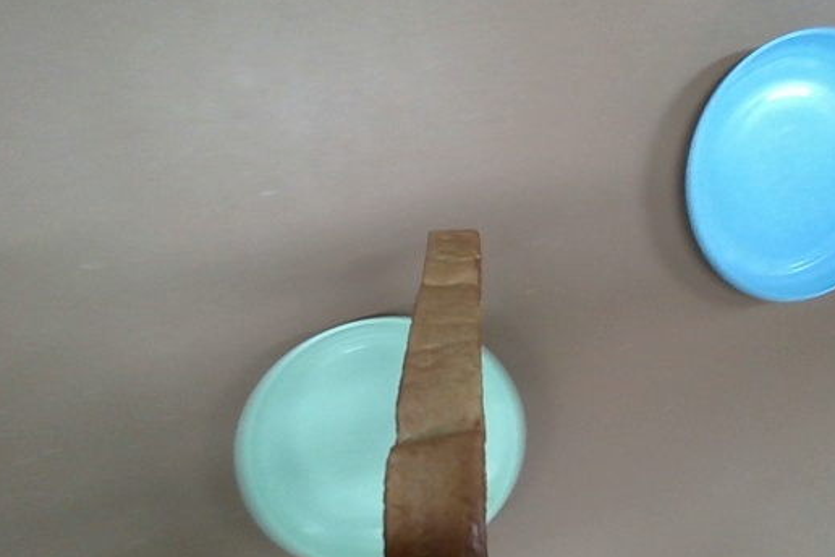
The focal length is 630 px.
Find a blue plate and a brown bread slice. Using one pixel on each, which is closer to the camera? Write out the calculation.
Blue plate: at (805, 164), depth ≈ 48.6 cm
Brown bread slice: at (442, 447), depth ≈ 11.9 cm
Compare the depths: 11.9 < 48.6
Closer to the camera: brown bread slice
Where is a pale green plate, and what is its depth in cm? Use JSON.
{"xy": [308, 447], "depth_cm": 45.9}
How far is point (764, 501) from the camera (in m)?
0.57
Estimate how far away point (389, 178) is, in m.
0.43
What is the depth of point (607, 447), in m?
0.52
